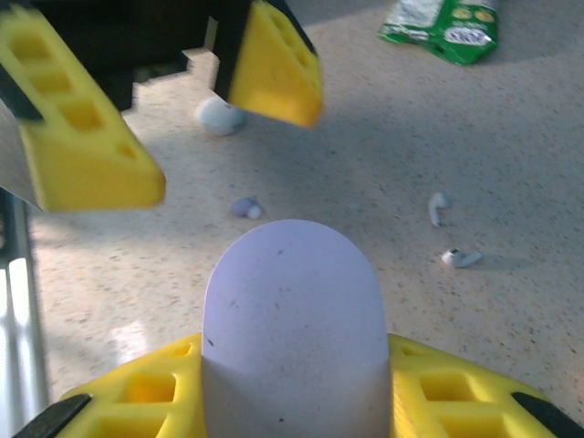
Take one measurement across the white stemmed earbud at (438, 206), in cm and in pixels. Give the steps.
True size ≈ 2.6 cm
Opposite edges: (431, 220), (445, 194)
Size in the image = √((445 - 431)² + (220 - 194)²) = 30 px
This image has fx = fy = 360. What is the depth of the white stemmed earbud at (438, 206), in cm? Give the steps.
Distance from the camera = focal length · true size / size in the image = 360 · 2.6 / 30 = 31.2 cm
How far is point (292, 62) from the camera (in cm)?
17.4
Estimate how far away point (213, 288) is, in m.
0.079
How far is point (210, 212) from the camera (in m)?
0.334
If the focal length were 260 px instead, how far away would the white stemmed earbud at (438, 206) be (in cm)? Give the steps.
Distance from the camera = focal length · true size / size in the image = 260 · 2.6 / 30 = 22.5 cm
